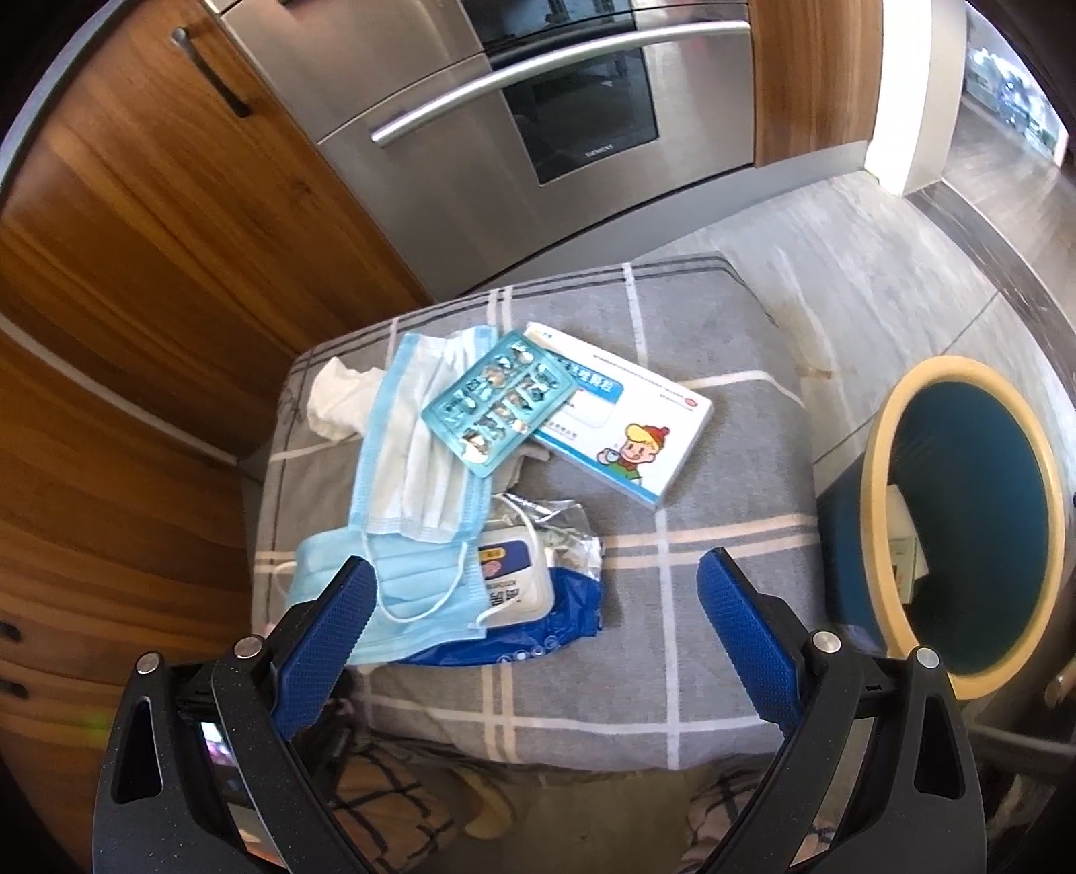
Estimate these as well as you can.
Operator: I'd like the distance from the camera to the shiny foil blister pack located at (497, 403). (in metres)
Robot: 0.286 m
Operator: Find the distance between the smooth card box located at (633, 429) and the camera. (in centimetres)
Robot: 27.2 cm
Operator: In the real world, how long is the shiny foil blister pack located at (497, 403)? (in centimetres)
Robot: 9.8 cm
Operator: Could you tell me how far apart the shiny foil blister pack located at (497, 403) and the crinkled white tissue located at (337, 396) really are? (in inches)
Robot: 6.2 in
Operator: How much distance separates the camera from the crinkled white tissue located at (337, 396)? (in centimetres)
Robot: 33.4 cm
